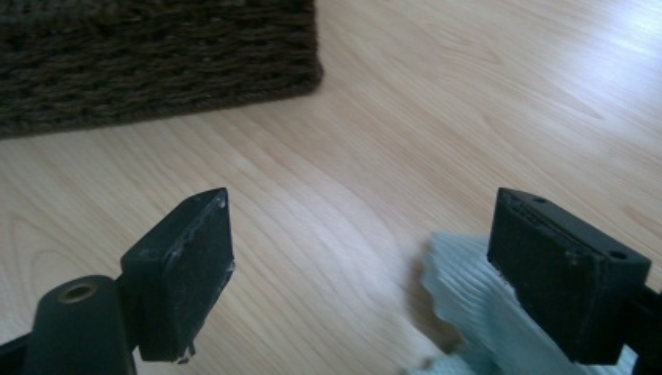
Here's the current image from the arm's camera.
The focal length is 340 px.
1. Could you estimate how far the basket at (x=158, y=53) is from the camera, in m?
Approximately 0.175 metres
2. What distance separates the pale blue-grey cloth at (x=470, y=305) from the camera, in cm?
Approximately 13.2 centimetres
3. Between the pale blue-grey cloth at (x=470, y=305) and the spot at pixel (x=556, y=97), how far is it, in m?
Approximately 0.167 metres
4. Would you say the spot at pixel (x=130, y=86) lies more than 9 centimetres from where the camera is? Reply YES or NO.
YES
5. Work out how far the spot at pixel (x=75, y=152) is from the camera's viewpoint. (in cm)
Approximately 20.1 centimetres
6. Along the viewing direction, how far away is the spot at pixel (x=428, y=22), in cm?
Approximately 25.4 centimetres
